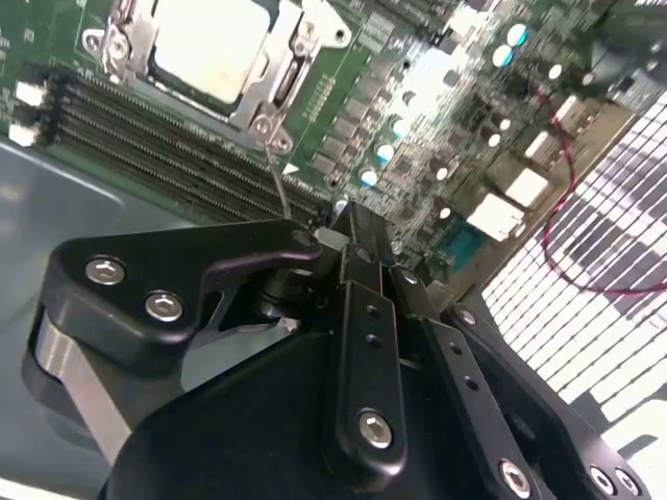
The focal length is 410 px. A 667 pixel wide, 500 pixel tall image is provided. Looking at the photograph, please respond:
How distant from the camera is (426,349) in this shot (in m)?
0.093

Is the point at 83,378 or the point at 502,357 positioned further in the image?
the point at 502,357

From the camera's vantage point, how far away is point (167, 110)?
0.648 feet

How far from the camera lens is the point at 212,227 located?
0.316 ft

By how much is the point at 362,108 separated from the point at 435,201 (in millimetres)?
65

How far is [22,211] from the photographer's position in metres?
0.217

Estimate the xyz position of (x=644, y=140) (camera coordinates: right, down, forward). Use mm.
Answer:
(120, -41, 157)

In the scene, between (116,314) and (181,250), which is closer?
(116,314)

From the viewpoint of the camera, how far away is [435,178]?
21.7cm

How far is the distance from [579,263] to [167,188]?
0.645 ft

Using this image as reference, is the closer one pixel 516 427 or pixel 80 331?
pixel 80 331

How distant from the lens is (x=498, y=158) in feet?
0.684

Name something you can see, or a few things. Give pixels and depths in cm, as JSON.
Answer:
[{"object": "cpu", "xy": [206, 47], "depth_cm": 17.8}, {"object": "thin socket lever", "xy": [278, 177], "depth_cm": 21.6}]

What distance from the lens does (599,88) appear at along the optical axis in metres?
0.185

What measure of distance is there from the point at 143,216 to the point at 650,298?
221 mm

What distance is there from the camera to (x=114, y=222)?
216mm

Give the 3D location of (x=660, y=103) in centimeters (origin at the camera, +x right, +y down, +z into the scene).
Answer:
(12.7, -5.6, 15.8)

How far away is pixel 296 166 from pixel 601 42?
152 millimetres
